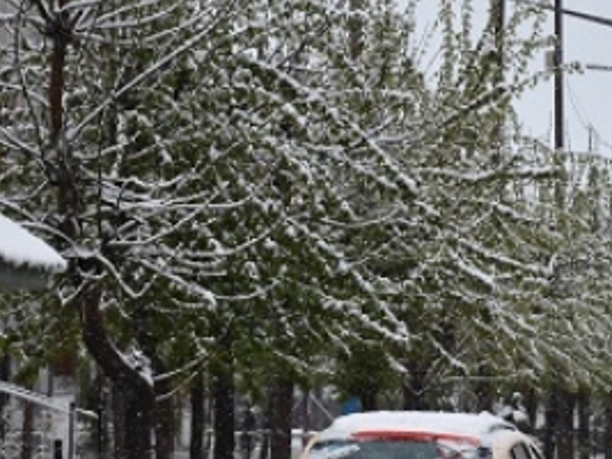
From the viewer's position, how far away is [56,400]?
2576cm

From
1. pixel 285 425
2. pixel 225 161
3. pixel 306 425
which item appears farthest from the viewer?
pixel 306 425

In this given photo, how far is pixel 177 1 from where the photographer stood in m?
21.9

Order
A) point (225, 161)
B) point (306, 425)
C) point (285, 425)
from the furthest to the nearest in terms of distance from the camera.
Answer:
1. point (306, 425)
2. point (285, 425)
3. point (225, 161)

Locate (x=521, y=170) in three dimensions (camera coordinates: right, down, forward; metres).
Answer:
(2.71, -0.74, 28.75)

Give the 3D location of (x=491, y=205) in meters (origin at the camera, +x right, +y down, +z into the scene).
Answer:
(2.39, -0.31, 29.39)

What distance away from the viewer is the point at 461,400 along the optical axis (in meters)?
58.0

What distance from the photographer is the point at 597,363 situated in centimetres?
4162

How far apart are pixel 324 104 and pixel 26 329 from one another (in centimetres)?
394

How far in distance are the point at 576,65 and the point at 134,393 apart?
9294mm

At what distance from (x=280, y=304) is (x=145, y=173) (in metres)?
2.04

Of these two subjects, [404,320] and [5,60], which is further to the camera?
[404,320]

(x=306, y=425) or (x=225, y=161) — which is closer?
(x=225, y=161)

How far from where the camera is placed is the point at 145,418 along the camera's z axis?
23868mm

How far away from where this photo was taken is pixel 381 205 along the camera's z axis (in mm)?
26451

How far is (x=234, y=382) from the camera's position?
27293 mm

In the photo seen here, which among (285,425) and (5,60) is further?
(285,425)

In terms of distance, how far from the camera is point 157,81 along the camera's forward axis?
21.9m

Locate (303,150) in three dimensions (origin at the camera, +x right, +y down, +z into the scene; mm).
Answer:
(-22, -794, 23041)

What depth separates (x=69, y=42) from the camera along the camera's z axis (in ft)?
70.4

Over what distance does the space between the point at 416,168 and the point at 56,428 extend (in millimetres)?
5677

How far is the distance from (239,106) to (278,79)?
1.68ft

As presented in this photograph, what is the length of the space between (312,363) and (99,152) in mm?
5841
